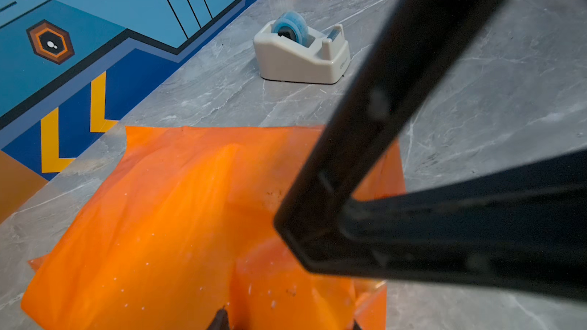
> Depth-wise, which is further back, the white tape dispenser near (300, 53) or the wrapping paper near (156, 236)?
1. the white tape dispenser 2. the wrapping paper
1. the white tape dispenser
